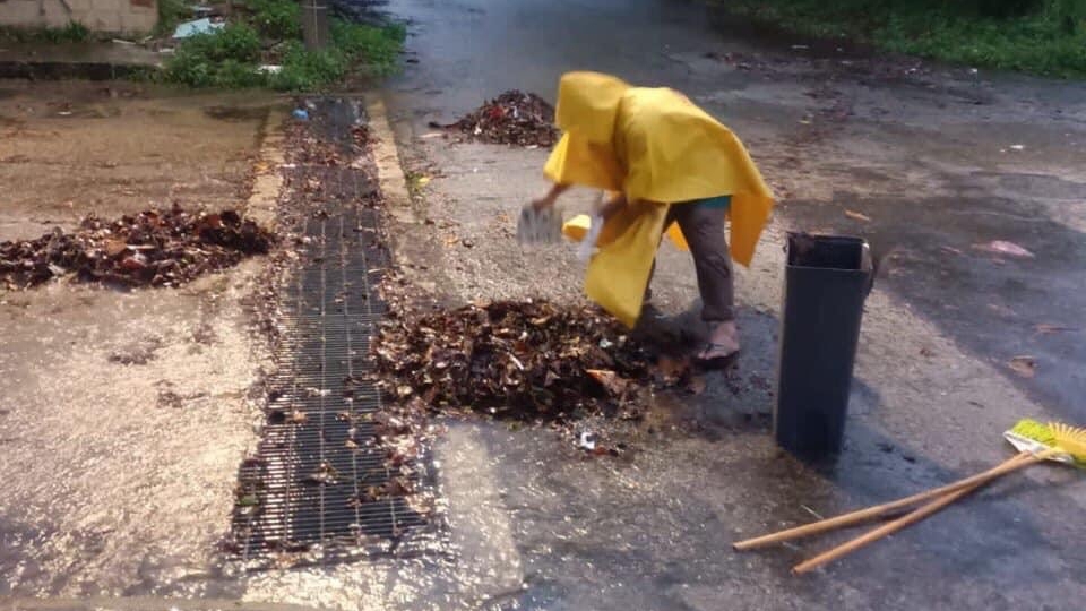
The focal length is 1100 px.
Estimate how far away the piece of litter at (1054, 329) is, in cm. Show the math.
Endpoints: (1033, 328), (1080, 328)
True size ~ 23.3 cm
Size in pixels = 1080 - 1033 = 47 px
Distance from the camera = focal length * true size / size in pixels = 1100 * 23.3 / 47 = 545.3 cm
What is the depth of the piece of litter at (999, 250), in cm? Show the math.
Endpoints: (972, 244), (1034, 255)
True size ~ 38.7 cm
Size in pixels = sqrt((1034 - 972)**2 + (255 - 244)**2) = 63 px
Distance from the camera = focal length * true size / size in pixels = 1100 * 38.7 / 63 = 675.7 cm
